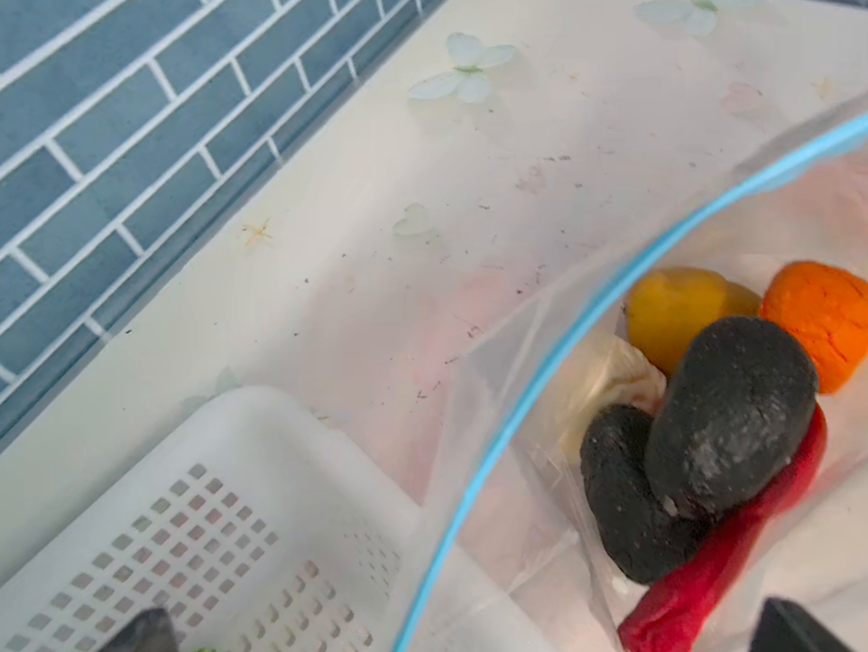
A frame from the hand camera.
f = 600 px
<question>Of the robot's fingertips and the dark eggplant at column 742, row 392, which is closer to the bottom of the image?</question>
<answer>the robot's fingertips</answer>
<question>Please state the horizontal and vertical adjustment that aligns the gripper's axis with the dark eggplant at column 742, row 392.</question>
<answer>10.9 centimetres right, 5.3 centimetres down</answer>
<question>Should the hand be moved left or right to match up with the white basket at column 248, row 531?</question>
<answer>left</answer>
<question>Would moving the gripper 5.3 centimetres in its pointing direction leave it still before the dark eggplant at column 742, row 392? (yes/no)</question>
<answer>yes</answer>
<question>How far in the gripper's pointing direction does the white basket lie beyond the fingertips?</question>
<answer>18.0 centimetres</answer>
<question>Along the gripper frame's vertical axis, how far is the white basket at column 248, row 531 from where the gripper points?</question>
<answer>17.7 centimetres down</answer>
